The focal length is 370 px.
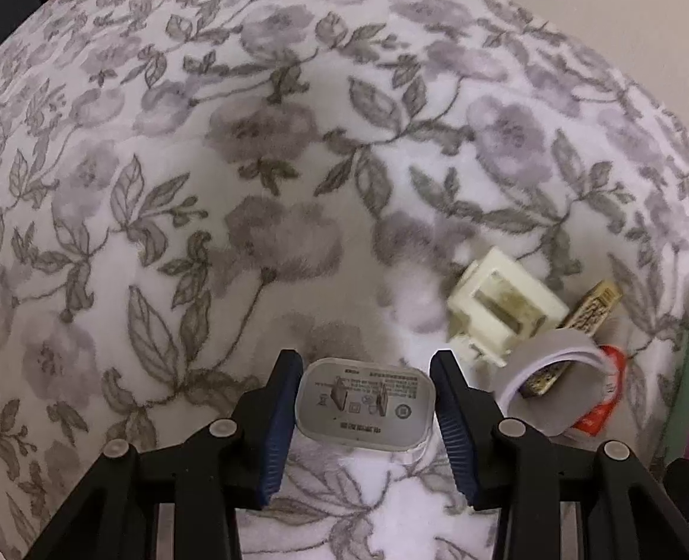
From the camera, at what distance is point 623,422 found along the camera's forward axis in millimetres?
160

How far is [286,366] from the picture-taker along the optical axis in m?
0.11

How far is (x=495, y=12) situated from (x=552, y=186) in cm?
20.0

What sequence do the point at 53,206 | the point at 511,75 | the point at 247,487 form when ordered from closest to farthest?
the point at 247,487, the point at 53,206, the point at 511,75

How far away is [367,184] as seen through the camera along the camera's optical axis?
0.20m

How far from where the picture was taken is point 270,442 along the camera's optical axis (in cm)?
7.7

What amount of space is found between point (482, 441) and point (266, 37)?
29.6cm

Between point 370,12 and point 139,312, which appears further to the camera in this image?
point 370,12

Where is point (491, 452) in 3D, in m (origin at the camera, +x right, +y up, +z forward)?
(0.032, -0.039, 0.070)

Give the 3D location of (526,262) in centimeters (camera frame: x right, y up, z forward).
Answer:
(10.2, 0.9, 18.7)

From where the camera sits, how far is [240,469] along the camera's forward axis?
7.0 centimetres

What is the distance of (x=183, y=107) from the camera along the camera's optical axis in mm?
217

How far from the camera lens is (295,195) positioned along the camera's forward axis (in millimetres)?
197

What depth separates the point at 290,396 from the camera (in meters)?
0.10

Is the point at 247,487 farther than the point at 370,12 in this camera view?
No

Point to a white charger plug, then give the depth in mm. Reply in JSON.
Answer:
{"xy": [365, 408], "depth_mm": 107}

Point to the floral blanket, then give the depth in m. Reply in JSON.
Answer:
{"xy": [187, 155], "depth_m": 0.205}

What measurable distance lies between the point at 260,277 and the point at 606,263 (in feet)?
0.68

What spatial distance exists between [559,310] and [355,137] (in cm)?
14.9
